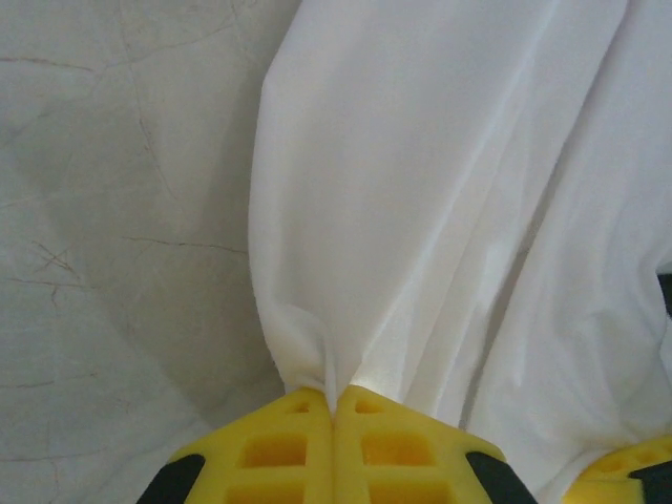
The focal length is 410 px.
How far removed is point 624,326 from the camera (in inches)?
7.33

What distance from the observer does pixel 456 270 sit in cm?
13.6

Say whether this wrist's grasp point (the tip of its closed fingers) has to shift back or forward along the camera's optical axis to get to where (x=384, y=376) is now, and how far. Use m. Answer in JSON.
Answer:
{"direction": "forward", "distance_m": 0.029}

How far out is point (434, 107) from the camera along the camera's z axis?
0.12 meters

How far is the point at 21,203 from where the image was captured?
7.9 cm

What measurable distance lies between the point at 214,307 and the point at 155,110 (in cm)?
4.7

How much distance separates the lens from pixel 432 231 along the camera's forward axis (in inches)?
4.85

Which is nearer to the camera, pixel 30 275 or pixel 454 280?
pixel 30 275

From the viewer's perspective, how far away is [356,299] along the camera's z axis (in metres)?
0.12

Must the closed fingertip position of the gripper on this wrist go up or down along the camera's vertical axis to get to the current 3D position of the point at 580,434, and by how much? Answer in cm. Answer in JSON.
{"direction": "down", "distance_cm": 4.5}

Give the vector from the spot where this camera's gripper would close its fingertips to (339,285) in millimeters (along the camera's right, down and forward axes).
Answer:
(2, -26, 21)

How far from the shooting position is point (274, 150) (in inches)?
3.97

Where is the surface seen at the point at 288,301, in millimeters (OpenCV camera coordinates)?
(-11, 12, 106)

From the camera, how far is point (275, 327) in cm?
10.0

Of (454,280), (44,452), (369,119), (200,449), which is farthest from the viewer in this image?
(454,280)

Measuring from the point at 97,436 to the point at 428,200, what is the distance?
105 mm

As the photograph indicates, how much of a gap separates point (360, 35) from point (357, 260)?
60 millimetres

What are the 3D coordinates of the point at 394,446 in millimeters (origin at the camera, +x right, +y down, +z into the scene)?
(11, 34, 72)

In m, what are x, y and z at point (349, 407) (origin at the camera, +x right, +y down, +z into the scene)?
(0.004, 0.030, 0.079)

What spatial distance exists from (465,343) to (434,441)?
0.08m

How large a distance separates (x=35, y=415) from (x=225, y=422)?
4.3 cm

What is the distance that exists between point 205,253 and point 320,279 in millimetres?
31

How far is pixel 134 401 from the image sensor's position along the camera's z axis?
0.315ft

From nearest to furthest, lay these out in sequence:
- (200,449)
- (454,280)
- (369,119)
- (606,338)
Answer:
1. (200,449)
2. (369,119)
3. (454,280)
4. (606,338)

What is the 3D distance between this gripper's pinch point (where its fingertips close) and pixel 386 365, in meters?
0.03

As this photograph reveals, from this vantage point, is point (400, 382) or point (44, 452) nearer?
point (44, 452)

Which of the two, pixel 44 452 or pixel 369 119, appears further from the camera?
pixel 369 119
